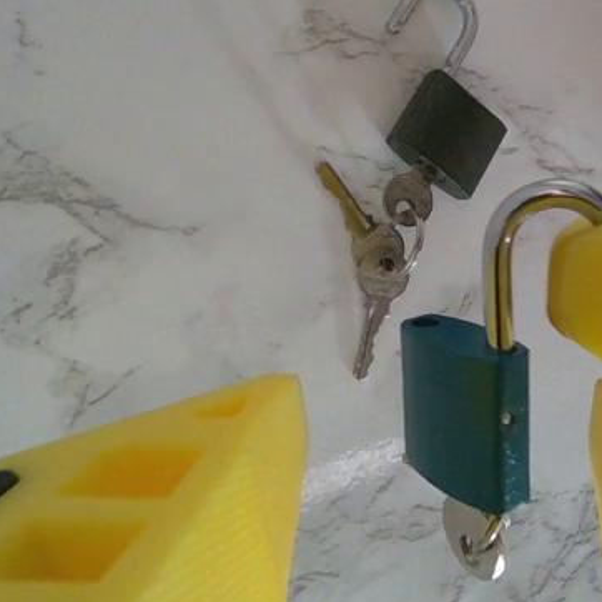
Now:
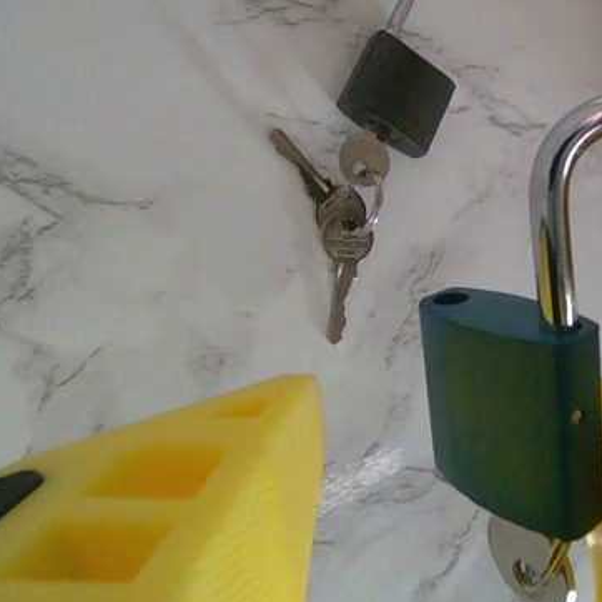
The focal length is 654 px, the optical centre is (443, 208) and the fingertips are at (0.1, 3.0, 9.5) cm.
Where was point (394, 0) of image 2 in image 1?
[455, 38]
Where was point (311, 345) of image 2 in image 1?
[337, 379]
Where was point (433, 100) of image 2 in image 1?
[481, 143]
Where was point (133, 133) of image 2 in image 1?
[185, 160]
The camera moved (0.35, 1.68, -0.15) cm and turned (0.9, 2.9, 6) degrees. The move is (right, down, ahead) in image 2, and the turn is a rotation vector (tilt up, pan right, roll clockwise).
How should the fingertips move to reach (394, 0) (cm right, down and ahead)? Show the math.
Same point in image 1: (455, 38)
Lens distortion: small
With the camera's turn undone = (455, 38) rotated by (-0.9, -2.9, -6) degrees = (405, 50)
Shift in y = 50 - 0 = 50 px
Pixels from centre = 50 - 208 = -158 px
Depth = (focal length * move down - pixels from centre * move ahead) / shift = (654 * 1.68 - (-158) * (-0.15)) / 50 = (1098.72 - 23.7) / 50 = 1075.02 / 50 = 21.5 cm
Right of the camera = (x - centre x) * depth / focal length = (394 - 443) * 21.5 / 654 = -1.6 cm
Down from the camera = (y - centre y) * depth / focal length = (0 - 208) * 21.5 / 654 = -6.8 cm
From the fingertips = (right, down, depth) - fingertips = (-1.6, -6.8, 21.5) - (0.1, 3.0, 9.5) = (-1.7, -9.8, 12.0) cm
Between the fingers? no
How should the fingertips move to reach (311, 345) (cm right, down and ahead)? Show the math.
Same point in image 1: (337, 379)
Lens distortion: small
With the camera's turn undone = (337, 379) rotated by (-0.9, -2.9, -6) degrees = (322, 404)
Shift in y = 404 - 345 = 59 px
Pixels from centre = 404 - 208 = 196 px
Depth = (focal length * move down - pixels from centre * move ahead) / shift = (654 * 1.68 - 196 * (-0.15)) / 59 = (1098.72 - (-29.4)) / 59 = 1128.12 / 59 = 19.1 cm
Right of the camera = (x - centre x) * depth / focal length = (311 - 443) * 19.1 / 654 = -3.9 cm
Down from the camera = (y - centre y) * depth / focal length = (345 - 208) * 19.1 / 654 = 4.0 cm
From the fingertips = (right, down, depth) - fingertips = (-3.9, 4.0, 19.1) - (0.1, 3.0, 9.5) = (-4.0, 1.0, 9.6) cm
Between the fingers? no
